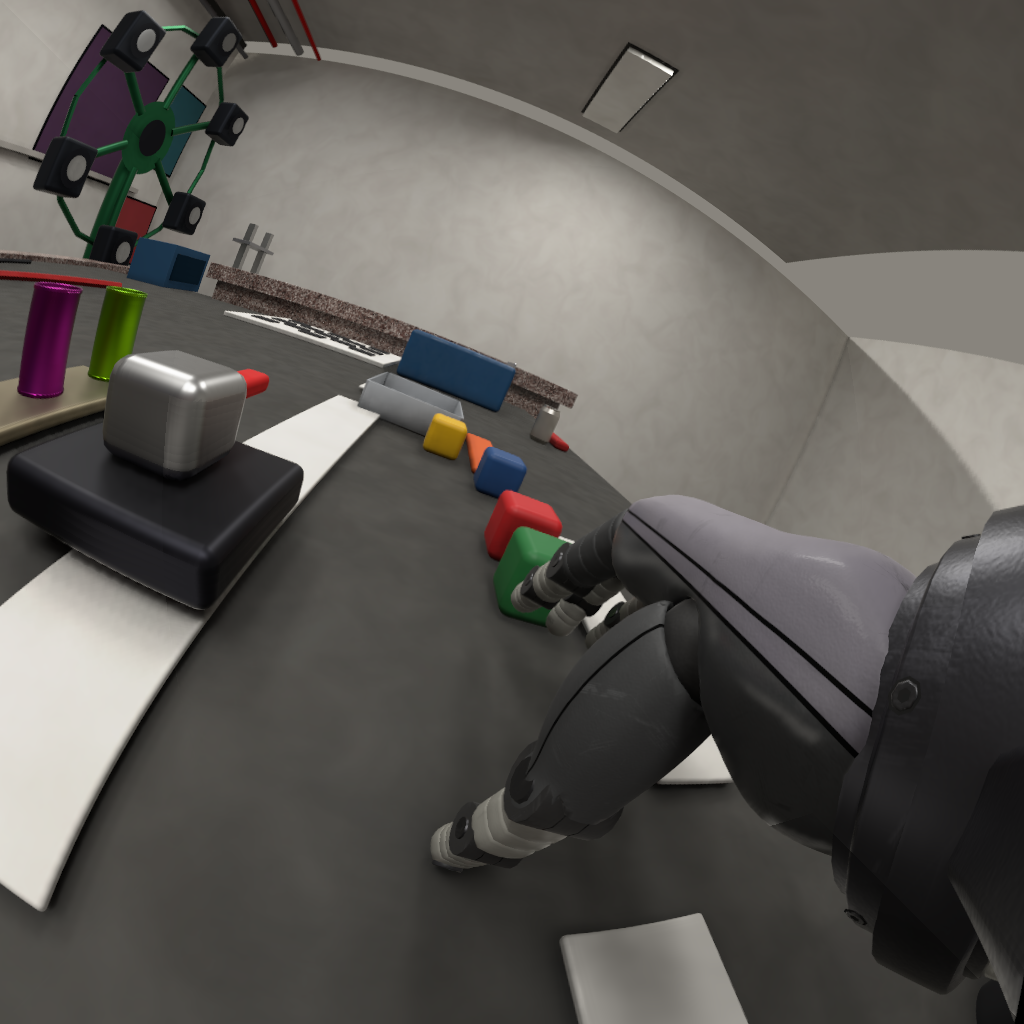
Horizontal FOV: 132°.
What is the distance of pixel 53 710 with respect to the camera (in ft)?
0.24

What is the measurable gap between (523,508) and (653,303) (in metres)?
5.12

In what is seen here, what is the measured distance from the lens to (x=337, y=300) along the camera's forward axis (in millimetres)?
1802

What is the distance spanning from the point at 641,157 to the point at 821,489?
4.74m

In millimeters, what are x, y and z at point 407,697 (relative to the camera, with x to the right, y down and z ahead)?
(-46, 81, 180)

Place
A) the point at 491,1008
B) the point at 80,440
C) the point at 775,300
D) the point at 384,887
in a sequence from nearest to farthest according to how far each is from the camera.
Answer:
the point at 491,1008 < the point at 384,887 < the point at 80,440 < the point at 775,300

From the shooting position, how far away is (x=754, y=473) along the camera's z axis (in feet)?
18.18

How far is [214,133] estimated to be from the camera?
2016mm

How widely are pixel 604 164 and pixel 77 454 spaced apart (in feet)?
18.23

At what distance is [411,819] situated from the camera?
0.406 feet

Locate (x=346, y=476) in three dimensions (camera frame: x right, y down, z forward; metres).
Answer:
(-0.150, -0.032, 0.385)

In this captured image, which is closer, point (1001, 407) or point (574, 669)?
point (574, 669)

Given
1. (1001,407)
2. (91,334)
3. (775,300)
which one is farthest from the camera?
(775,300)

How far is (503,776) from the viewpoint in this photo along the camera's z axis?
159 mm

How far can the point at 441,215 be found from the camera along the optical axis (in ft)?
12.92

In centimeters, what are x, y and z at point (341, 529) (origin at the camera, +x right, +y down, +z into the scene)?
(-11.8, 1.2, 29.3)

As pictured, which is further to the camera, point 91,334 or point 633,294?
point 633,294

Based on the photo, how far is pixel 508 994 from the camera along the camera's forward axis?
0.07m

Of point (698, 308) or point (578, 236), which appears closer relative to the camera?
point (578, 236)

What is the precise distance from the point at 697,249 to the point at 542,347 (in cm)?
233.3

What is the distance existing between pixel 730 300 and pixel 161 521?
19.486 ft

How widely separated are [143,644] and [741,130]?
4.59 metres

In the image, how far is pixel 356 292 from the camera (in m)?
4.12
